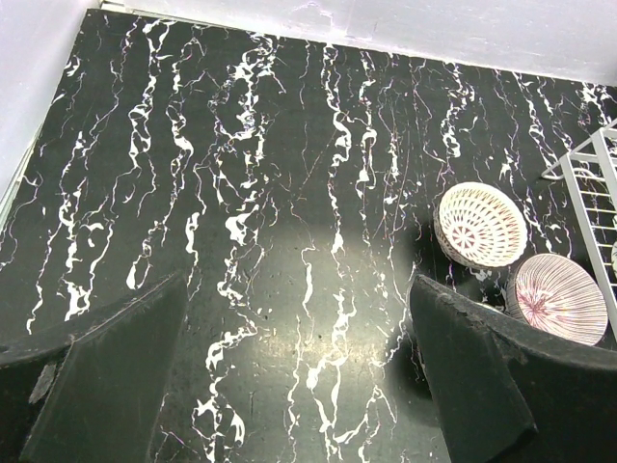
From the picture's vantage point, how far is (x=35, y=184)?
1.443 ft

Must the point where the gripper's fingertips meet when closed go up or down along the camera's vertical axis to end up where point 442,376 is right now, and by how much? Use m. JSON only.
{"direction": "down", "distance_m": 0.027}

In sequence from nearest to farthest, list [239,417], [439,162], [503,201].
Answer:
[239,417] → [503,201] → [439,162]

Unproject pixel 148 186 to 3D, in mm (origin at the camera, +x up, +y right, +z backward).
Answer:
(58, -187, -460)

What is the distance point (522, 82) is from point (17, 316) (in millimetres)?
801

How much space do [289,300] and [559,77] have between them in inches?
25.14

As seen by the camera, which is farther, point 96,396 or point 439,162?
point 439,162

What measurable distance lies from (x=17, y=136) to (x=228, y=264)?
30.6 cm

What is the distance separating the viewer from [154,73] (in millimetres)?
533

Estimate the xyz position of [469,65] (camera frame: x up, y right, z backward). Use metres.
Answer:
(0.291, 0.288, -0.644)

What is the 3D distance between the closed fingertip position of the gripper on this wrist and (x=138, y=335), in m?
0.069

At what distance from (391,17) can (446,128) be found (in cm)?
19.8

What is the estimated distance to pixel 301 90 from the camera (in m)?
0.562

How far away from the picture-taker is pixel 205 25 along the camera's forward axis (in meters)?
0.588

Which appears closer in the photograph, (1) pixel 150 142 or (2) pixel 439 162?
(1) pixel 150 142

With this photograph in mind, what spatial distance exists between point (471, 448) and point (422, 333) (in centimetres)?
4.1

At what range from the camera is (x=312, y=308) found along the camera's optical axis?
0.430 metres

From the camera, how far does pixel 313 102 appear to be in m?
0.556

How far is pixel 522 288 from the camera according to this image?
1.517 ft

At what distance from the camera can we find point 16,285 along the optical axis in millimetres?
392

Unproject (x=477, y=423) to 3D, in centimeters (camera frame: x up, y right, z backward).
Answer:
(-5.2, 4.8, -10.2)

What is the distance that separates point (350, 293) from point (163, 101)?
0.360 m

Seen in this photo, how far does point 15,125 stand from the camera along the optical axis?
0.457m

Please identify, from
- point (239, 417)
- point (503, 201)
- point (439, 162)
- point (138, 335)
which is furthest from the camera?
point (439, 162)

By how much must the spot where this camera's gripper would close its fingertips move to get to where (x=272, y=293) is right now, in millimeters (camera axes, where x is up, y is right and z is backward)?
(-49, -31, -281)

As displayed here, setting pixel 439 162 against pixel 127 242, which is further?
pixel 439 162

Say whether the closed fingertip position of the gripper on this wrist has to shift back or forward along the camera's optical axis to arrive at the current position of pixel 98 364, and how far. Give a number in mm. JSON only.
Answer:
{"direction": "back", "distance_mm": 76}
